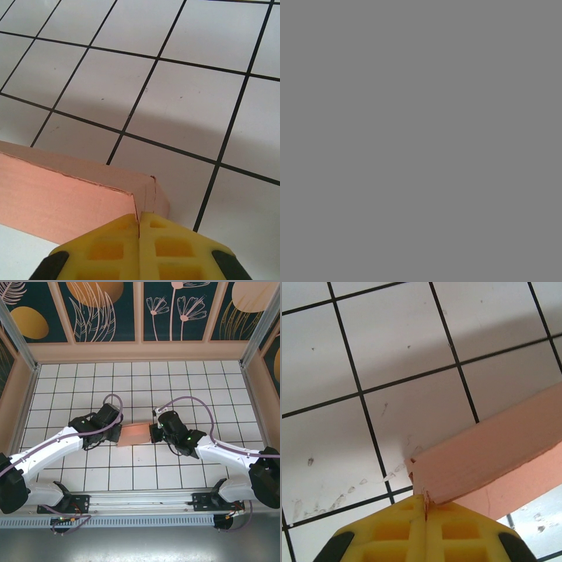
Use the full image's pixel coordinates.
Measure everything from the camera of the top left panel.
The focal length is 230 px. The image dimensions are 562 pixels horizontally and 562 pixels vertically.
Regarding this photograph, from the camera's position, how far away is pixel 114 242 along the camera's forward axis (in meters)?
0.070

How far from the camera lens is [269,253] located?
17.5 centimetres

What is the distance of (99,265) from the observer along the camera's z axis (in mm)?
58

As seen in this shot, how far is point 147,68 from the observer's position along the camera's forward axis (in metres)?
0.269

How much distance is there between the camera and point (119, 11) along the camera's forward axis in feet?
1.046

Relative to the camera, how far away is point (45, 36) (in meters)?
0.337

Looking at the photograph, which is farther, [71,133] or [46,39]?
[46,39]

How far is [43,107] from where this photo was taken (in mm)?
285

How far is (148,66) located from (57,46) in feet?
0.472

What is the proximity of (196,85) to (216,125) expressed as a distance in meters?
0.051

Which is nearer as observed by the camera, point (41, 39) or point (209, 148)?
point (209, 148)

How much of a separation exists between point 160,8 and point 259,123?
0.199 m

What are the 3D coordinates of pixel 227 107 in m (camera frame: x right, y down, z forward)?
(0.085, -0.032, 0.228)

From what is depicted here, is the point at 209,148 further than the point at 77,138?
No

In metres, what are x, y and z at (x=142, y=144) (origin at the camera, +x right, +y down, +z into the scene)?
(0.003, 0.004, 0.234)

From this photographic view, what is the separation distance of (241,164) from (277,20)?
0.171 m

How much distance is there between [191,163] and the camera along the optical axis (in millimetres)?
215
